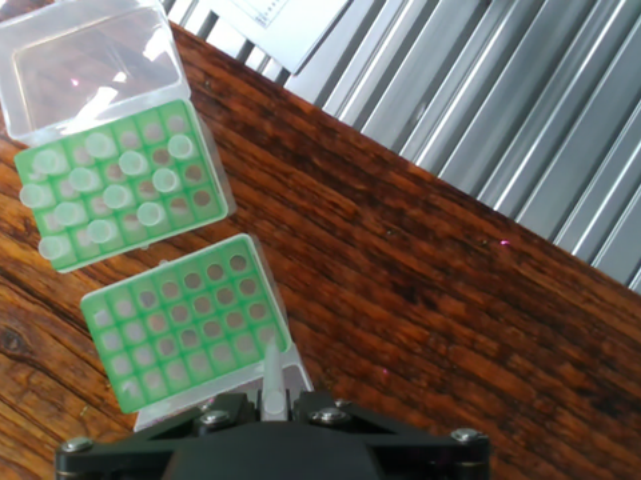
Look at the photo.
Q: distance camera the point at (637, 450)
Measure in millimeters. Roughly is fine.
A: 561
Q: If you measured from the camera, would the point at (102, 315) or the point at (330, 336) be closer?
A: point at (102, 315)
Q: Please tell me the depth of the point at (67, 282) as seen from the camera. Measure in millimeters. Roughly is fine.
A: 530
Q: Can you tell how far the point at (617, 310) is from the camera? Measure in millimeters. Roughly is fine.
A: 555
